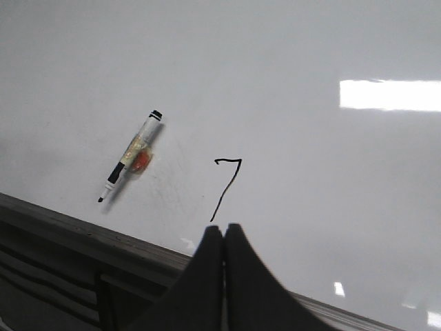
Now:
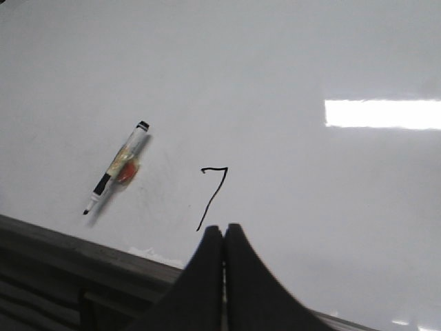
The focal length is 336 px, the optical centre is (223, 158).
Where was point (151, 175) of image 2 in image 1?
[164, 164]
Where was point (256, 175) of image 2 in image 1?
[270, 167]
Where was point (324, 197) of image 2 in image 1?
[338, 191]
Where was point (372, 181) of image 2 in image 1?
[388, 176]
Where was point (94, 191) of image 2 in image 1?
[108, 179]
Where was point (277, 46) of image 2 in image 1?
[293, 33]
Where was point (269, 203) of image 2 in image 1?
[282, 196]
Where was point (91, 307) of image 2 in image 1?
[106, 289]
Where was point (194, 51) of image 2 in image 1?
[207, 37]
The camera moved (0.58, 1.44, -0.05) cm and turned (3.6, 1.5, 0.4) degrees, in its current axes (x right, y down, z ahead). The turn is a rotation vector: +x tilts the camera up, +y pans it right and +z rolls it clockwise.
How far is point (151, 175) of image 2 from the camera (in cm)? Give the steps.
Same point in image 1: (164, 164)
Lens distortion: small
Without the rotation = (164, 164) rotated by (-3.6, -1.5, -0.4) degrees = (155, 186)
Parallax in y = 186 - 175 = 11 px
Pixels from centre = 186 - 158 = 28 px
Depth = (focal length * move down - pixels from centre * move ahead) / parallax = (336 * 1.44 - 28 * (-0.05)) / 11 = (483.84 - (-1.4)) / 11 = 485.24 / 11 = 44.1 cm
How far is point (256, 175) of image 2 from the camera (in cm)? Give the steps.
Same point in image 1: (270, 167)
Lens distortion: small
Without the rotation = (270, 167) rotated by (-3.6, -1.5, -0.4) degrees = (261, 188)
Parallax in y = 188 - 175 = 13 px
Pixels from centre = 188 - 158 = 30 px
Depth = (focal length * move down - pixels from centre * move ahead) / parallax = (336 * 1.44 - 30 * (-0.05)) / 13 = (483.84 - (-1.5)) / 13 = 485.34 / 13 = 37.3 cm
